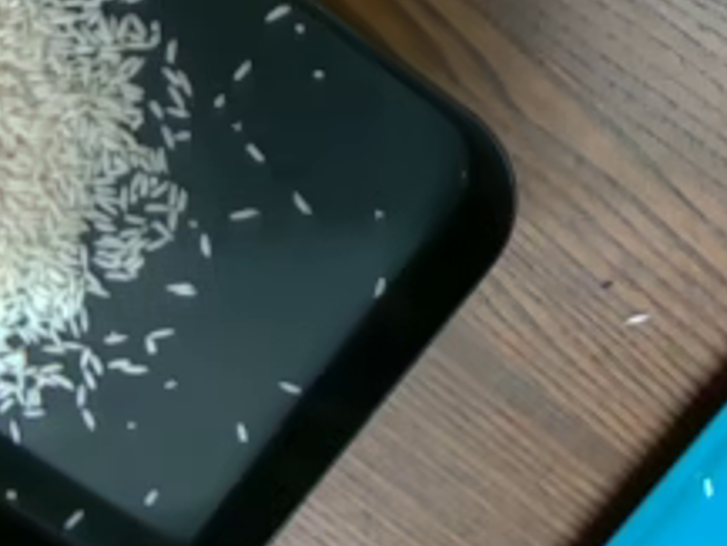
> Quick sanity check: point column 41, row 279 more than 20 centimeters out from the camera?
Yep
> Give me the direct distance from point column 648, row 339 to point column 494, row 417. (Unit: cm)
Approx. 4.9 centimeters
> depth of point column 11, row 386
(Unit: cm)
Approx. 31.7 centimeters
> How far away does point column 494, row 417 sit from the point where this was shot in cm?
Approx. 31.3 centimeters
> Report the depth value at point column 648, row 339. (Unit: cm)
Approx. 30.3 centimeters
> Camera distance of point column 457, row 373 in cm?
Approx. 31.0 centimeters
